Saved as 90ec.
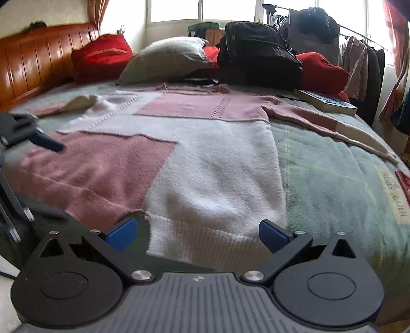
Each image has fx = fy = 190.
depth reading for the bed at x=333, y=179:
22.7 centimetres
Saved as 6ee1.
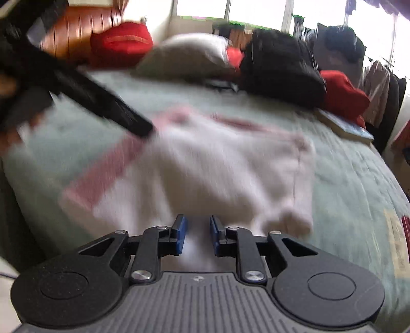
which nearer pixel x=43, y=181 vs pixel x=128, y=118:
pixel x=128, y=118
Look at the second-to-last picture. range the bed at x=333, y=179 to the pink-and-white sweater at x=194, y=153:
20.6 centimetres
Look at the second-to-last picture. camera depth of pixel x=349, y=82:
122.2 centimetres
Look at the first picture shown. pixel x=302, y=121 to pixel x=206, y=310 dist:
41.8 centimetres
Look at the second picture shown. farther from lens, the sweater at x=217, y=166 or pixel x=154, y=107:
pixel x=154, y=107
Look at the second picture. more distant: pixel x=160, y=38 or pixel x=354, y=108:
pixel x=160, y=38
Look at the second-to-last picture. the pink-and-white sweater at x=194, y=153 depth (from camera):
25.5 centimetres
